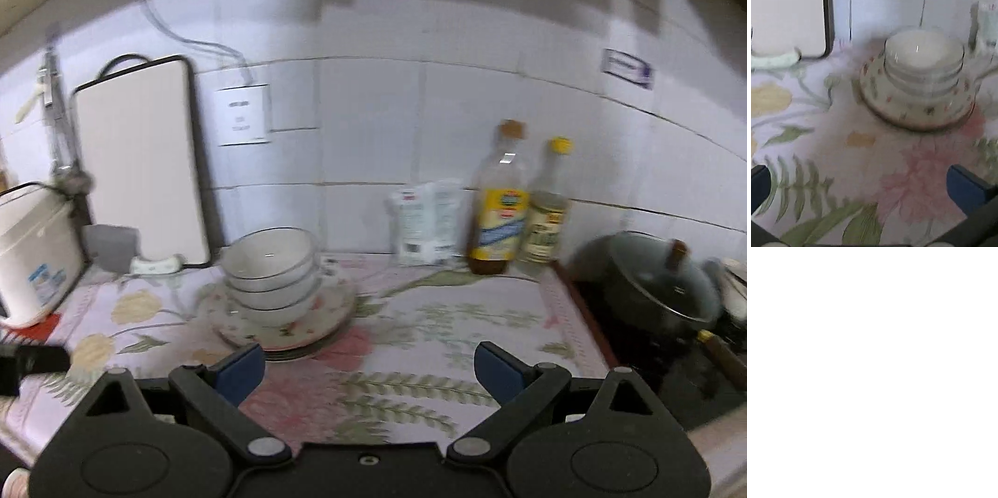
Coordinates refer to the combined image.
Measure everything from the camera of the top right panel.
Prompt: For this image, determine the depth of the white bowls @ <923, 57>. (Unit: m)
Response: about 0.402 meters

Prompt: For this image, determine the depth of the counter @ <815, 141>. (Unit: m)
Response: about 0.442 meters

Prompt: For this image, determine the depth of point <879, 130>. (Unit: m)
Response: about 0.462 meters

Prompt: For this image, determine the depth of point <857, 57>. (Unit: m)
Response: about 0.568 meters

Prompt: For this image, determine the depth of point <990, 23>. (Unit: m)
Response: about 0.537 meters

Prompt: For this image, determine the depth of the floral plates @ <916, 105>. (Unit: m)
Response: about 0.466 meters

